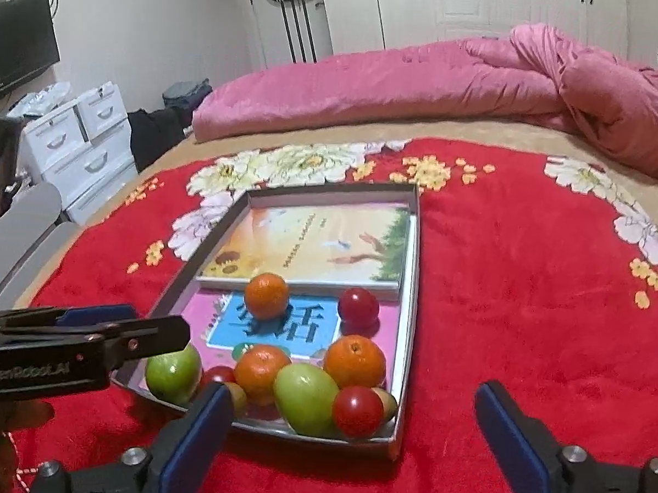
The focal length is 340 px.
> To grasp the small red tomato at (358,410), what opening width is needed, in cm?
2.8 centimetres
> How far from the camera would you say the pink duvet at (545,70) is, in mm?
593 millimetres
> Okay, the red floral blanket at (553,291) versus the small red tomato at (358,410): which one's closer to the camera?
The small red tomato
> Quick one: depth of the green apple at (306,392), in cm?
18.4 centimetres
